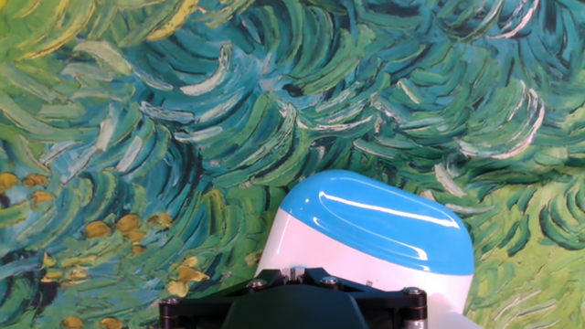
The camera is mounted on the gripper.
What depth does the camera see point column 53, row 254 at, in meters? 0.281 m
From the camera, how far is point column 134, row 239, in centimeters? 28.9 cm
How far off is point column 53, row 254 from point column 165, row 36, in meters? 0.169 m
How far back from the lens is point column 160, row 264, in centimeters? 29.3 cm
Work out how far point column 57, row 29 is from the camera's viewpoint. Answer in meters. 0.281 m
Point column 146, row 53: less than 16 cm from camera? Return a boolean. False
